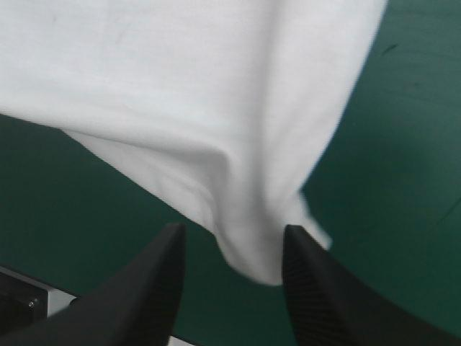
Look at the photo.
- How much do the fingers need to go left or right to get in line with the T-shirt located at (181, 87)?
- 0.023 metres to the left
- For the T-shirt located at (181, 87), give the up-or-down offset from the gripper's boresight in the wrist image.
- 0.046 metres up
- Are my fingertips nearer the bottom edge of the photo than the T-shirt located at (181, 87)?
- yes
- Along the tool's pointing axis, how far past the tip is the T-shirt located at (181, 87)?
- about 0.057 metres
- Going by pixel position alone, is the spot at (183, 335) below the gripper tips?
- yes
